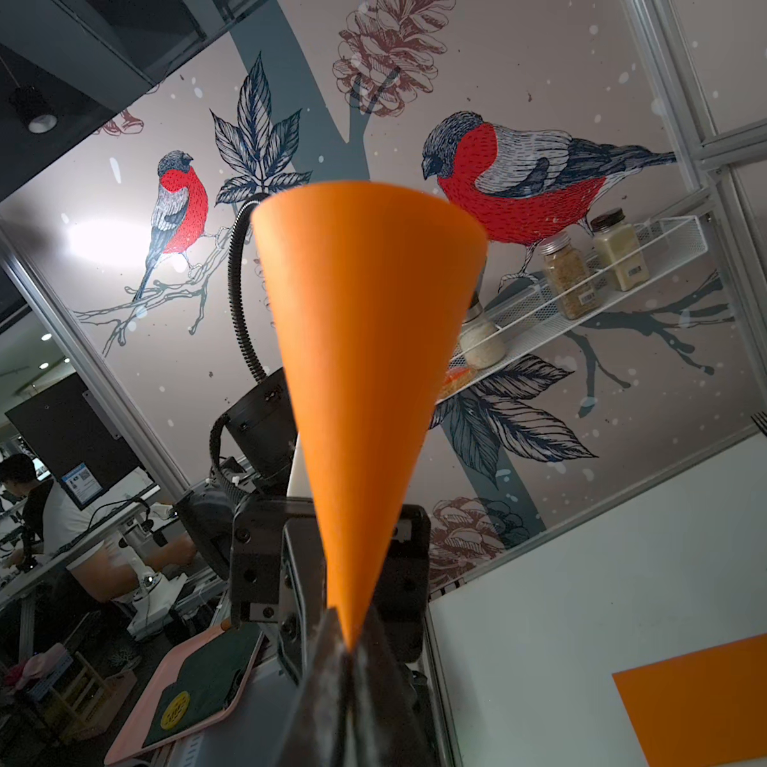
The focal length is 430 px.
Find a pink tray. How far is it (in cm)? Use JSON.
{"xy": [144, 709], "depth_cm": 97.4}
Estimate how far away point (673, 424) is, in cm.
78.8
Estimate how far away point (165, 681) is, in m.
1.016
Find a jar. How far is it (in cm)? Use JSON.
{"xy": [617, 241], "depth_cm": 61.4}
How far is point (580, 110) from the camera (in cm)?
67.7
